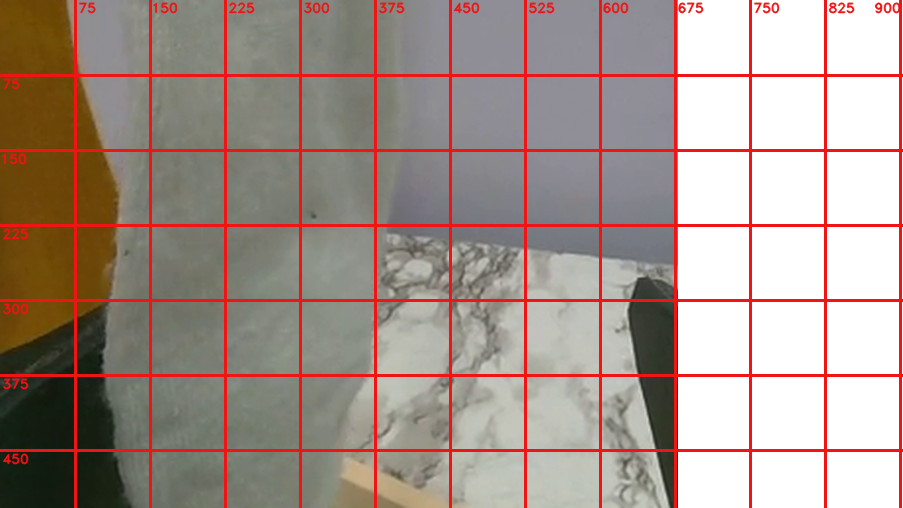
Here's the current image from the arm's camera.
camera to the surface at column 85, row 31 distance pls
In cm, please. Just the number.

60.5

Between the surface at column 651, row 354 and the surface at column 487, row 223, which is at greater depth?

surface at column 487, row 223

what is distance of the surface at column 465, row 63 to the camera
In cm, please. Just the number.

55.0

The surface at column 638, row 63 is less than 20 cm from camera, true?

No

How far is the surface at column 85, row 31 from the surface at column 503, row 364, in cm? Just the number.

40.3

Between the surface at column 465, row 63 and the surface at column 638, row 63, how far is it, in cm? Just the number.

12.5

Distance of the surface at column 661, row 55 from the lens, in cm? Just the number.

51.6

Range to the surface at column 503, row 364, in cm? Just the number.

46.5

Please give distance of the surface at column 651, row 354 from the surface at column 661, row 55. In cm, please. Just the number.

44.9

